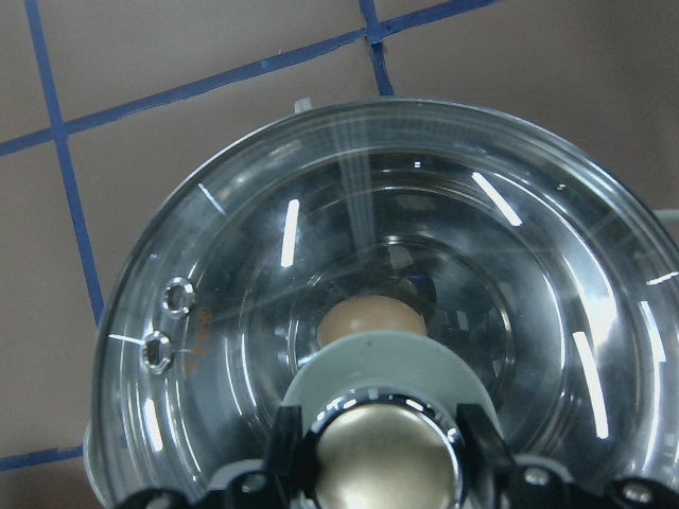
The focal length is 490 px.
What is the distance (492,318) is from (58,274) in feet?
1.040

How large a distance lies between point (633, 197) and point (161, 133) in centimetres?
30.4

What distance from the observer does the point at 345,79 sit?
33.5 cm

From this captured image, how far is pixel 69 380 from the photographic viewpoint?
0.371m

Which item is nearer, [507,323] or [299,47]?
[507,323]

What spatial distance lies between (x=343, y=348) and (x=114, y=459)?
0.116 metres

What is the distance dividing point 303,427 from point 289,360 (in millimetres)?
106

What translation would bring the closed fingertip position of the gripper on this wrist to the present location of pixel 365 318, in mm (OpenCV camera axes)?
(-1, -26, 87)

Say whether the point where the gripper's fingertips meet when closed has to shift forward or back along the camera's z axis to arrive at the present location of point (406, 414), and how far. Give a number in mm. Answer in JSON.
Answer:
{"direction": "back", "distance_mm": 28}

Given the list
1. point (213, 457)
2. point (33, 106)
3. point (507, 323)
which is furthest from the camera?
point (33, 106)

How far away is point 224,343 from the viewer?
233mm

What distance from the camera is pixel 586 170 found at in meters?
0.188

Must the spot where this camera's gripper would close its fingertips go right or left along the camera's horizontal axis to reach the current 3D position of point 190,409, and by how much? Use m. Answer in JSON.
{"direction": "left", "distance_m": 0.080}

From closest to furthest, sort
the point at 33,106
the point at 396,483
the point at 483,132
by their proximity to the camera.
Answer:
1. the point at 396,483
2. the point at 483,132
3. the point at 33,106

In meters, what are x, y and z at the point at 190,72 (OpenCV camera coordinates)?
(-0.111, -0.128, 0.351)

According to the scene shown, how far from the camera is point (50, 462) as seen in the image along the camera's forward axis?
37.4cm

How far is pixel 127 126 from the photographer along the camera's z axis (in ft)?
1.179

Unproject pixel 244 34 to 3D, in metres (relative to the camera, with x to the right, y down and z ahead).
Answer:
(-0.071, -0.153, 0.345)

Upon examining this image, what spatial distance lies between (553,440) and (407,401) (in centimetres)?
13.1

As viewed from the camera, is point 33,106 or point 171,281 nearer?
point 171,281

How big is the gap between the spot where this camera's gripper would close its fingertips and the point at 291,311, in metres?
0.101

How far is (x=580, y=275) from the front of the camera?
0.208 meters

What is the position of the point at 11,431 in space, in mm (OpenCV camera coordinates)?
(-261, 140, 379)

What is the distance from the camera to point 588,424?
215 mm

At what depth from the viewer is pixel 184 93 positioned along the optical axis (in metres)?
0.352

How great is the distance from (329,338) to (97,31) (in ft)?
0.963

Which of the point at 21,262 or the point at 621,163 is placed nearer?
the point at 621,163
